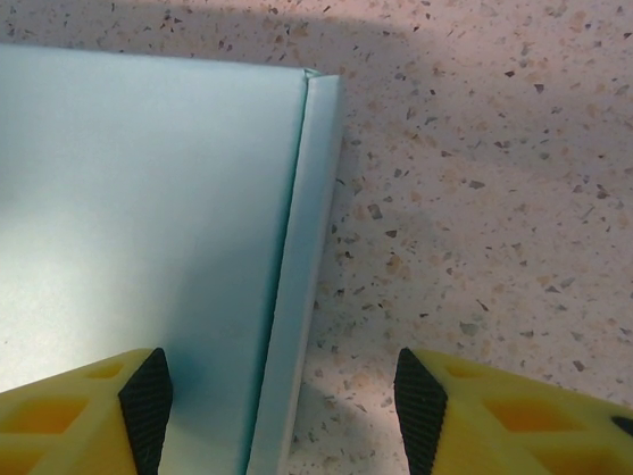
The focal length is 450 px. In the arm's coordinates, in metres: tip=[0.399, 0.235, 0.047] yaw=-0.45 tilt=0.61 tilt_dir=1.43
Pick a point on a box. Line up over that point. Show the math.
Box: at (110, 205)
Going straight down, the gripper lands at: (282, 372)
Offset right in the image ~ -0.038 m
Offset up in the image ~ 0.036 m
Image right, in the arm's axes = (cos(yaw), sin(yaw)) = (cos(-0.45), sin(-0.45)) = (0.900, -0.435)
Image up, in the arm's axes = (-sin(yaw), cos(yaw)) = (0.435, 0.900)
Move = offset right * image right + offset up * image up = -0.038 * (0.900, -0.435) + 0.036 * (0.435, 0.900) = (-0.019, 0.049) m
Target = tip + move = (0.399, 0.235) + (-0.019, 0.049) = (0.380, 0.284) m
Length of the move = sqrt((-0.019)**2 + 0.049**2) = 0.053 m
Lined up already (within 0.02 m)? 0.053 >= 0.02, so no
